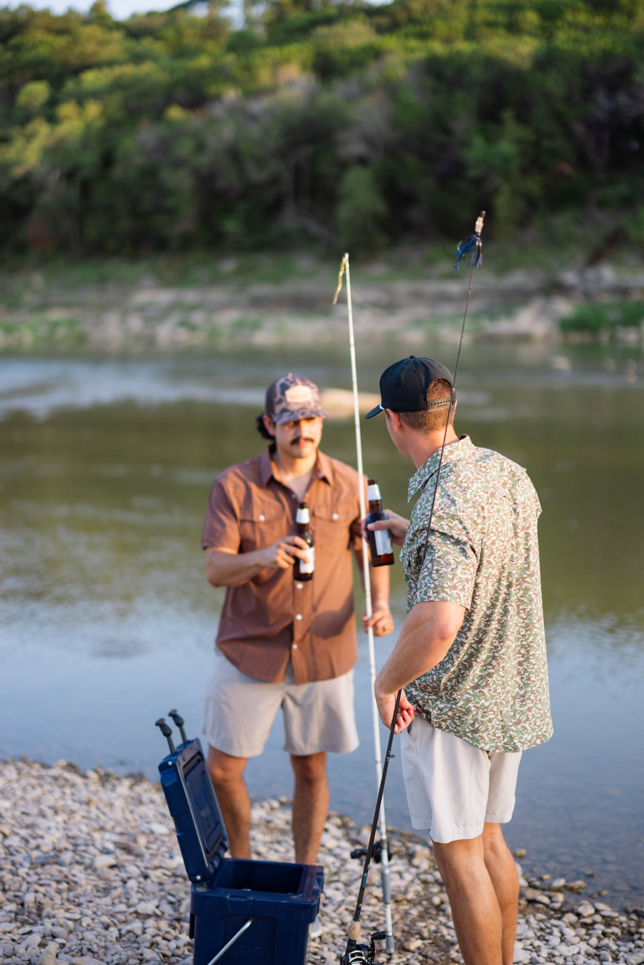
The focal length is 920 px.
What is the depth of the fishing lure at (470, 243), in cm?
303.3
